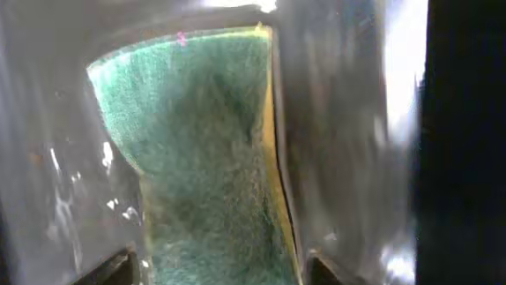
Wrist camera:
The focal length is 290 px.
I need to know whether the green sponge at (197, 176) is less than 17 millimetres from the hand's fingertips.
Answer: No.
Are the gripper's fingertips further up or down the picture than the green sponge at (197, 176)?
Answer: Down.
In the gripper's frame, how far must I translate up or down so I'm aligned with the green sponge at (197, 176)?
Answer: 28 millimetres up.
